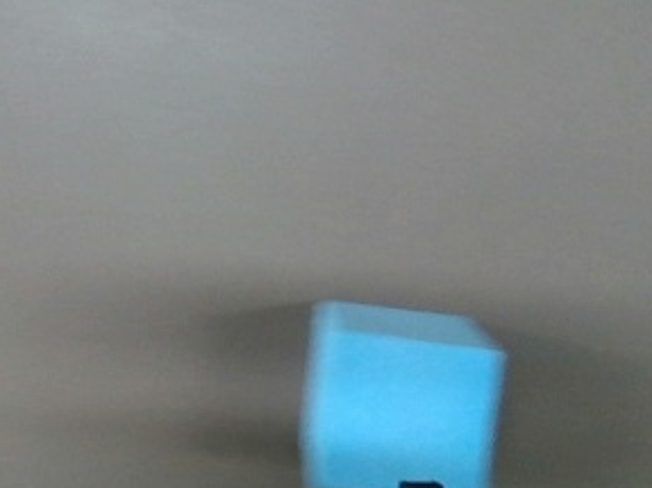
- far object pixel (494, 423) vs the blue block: pixel (494, 423)
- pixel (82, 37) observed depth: 35 cm
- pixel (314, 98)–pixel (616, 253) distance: 14 cm
